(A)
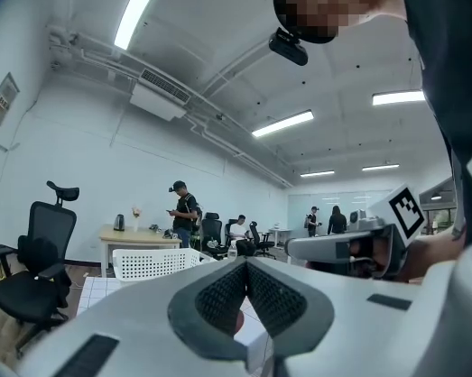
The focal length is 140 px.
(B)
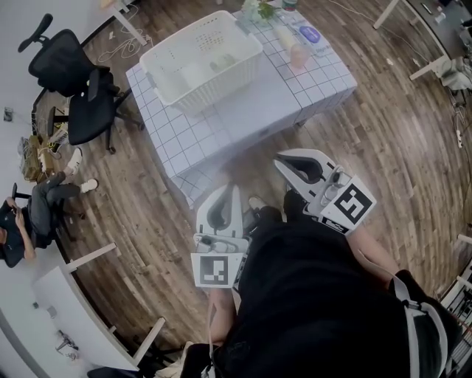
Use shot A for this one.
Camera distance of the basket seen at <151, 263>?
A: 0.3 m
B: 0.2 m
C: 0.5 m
C

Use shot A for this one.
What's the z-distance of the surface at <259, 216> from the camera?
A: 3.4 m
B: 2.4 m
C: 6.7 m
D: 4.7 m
D

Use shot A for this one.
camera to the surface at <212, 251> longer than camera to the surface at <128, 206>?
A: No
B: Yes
B

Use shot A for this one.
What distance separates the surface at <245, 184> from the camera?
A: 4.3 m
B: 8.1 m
A

